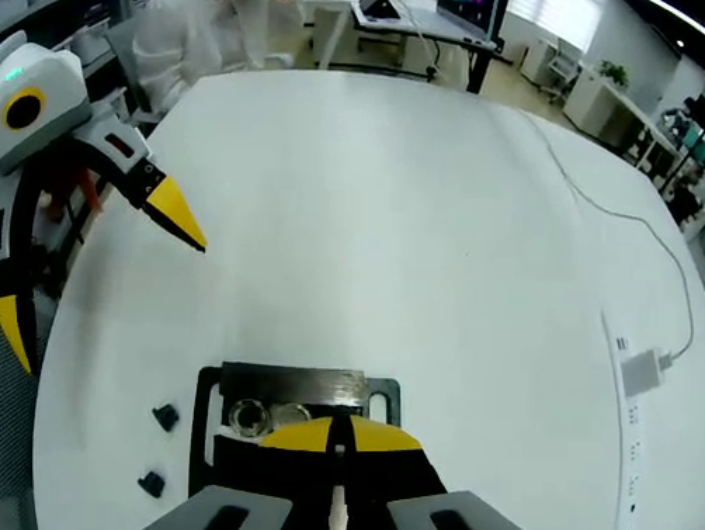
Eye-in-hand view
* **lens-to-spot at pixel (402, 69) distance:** 92 in
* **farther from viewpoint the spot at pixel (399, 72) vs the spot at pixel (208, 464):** the spot at pixel (399, 72)
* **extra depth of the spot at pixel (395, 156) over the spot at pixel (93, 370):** 7 in
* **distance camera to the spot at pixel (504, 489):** 6 in
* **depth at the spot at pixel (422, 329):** 8 in
